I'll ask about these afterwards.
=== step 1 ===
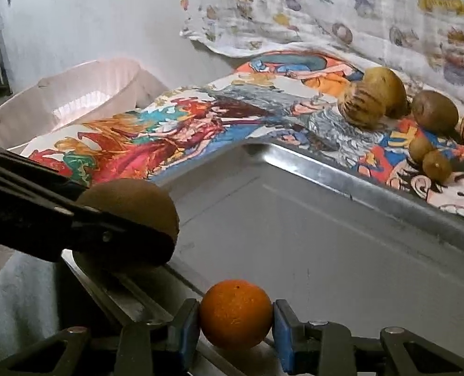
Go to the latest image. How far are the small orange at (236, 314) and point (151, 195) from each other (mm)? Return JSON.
{"result_mm": 90}
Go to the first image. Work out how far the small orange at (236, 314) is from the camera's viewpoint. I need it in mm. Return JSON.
{"result_mm": 127}
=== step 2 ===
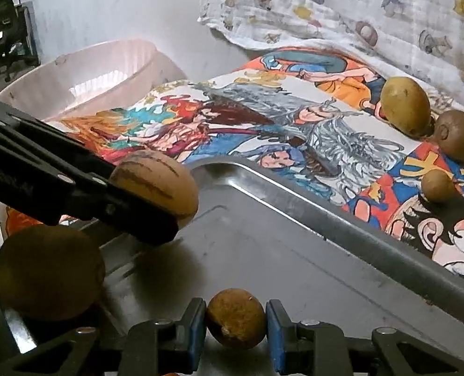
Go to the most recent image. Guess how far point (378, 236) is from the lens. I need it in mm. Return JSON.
{"result_mm": 205}
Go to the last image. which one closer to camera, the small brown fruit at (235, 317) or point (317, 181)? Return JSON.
{"result": "small brown fruit at (235, 317)"}
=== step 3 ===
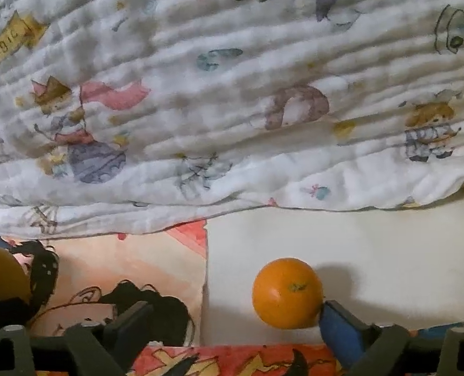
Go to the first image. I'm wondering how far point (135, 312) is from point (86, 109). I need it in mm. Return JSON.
{"result_mm": 1098}
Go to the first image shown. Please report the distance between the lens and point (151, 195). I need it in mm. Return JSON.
{"result_mm": 190}
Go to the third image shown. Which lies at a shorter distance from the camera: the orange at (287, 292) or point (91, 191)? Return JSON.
{"result": "orange at (287, 292)"}
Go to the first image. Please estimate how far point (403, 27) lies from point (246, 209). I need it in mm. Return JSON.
{"result_mm": 363}
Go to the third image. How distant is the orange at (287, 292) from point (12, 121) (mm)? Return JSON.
{"result_mm": 198}
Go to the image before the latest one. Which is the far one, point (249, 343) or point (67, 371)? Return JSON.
{"result": "point (249, 343)"}
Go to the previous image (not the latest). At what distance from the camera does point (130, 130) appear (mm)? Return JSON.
{"result_mm": 341}
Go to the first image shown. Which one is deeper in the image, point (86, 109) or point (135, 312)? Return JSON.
{"result": "point (86, 109)"}
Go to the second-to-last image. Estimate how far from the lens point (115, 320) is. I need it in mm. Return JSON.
{"result_mm": 176}
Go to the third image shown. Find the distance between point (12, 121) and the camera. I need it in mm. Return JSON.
{"result_mm": 195}
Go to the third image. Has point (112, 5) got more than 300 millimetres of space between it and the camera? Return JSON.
{"result": false}
